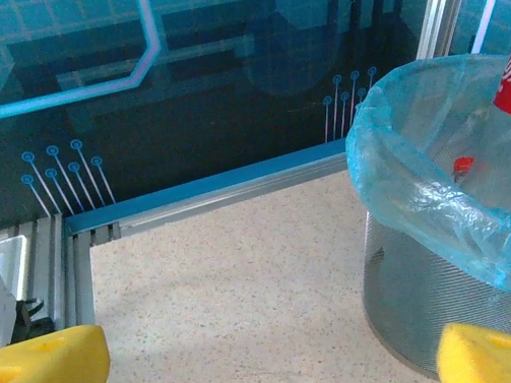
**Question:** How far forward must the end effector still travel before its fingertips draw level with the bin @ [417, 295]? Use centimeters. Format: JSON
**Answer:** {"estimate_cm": 23.1}

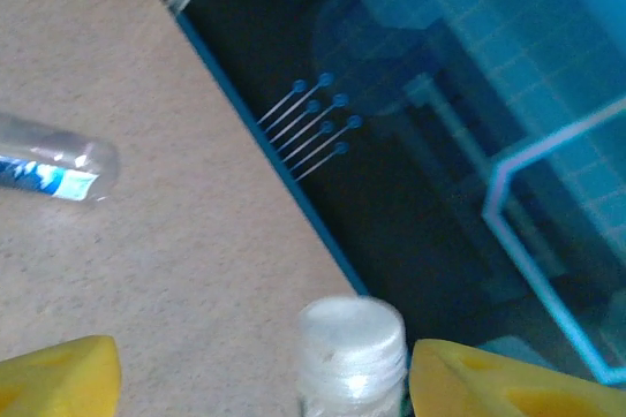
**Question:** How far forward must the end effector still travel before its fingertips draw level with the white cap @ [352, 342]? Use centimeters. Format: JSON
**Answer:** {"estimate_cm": 4.8}

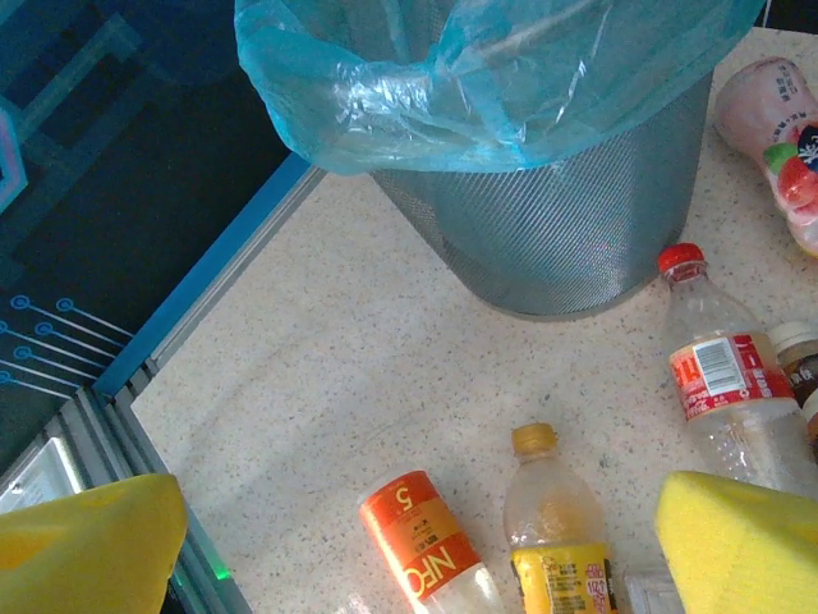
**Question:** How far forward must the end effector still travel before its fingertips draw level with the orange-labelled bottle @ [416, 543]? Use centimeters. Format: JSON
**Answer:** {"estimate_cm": 16.2}

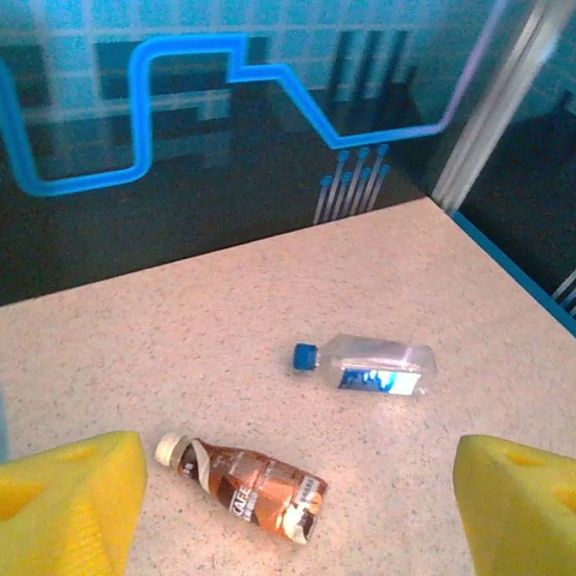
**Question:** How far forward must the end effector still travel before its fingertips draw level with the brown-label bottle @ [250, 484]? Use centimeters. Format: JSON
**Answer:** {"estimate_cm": 21.9}

